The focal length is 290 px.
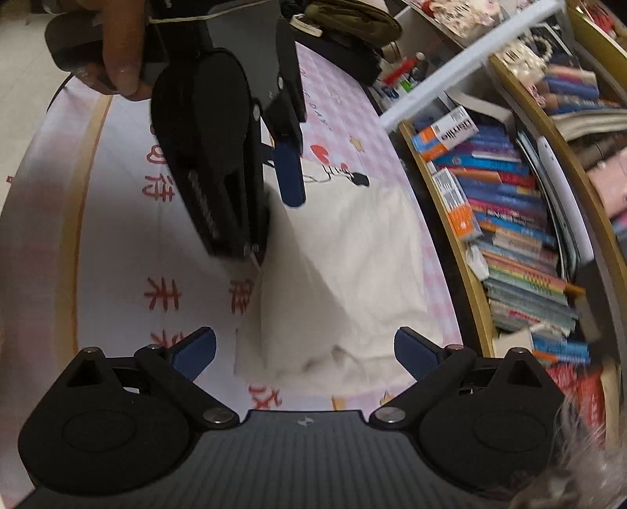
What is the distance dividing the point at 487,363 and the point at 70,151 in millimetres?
255

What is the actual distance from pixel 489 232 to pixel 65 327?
2.123 feet

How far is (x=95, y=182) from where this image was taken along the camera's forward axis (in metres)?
0.154

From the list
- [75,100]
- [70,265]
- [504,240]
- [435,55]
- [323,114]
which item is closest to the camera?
[70,265]

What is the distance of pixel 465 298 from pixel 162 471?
548 mm

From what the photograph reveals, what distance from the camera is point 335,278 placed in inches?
10.43

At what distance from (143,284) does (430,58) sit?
816 millimetres

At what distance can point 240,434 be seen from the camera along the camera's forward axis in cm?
5.1

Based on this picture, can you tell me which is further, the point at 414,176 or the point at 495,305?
the point at 414,176

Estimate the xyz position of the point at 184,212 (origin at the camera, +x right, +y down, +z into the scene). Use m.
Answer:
(-0.083, -0.036, 0.193)

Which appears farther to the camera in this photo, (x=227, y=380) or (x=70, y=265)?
(x=227, y=380)

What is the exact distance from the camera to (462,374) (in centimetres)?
6.9

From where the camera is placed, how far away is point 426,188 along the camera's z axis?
1.867 ft

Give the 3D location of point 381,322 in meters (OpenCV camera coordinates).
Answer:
(0.080, 0.060, 0.283)

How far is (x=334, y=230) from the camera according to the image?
11.61 inches

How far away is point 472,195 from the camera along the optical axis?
52.9cm

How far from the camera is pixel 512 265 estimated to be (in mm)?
461

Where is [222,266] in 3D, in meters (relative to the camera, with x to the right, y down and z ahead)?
(-0.055, 0.002, 0.197)

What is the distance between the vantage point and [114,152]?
17.0cm

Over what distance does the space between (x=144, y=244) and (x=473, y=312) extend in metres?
0.503

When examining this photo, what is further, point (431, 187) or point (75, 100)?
point (431, 187)

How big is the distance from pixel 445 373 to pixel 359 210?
0.291m

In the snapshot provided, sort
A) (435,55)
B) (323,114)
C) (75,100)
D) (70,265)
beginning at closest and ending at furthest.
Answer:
(70,265), (75,100), (323,114), (435,55)
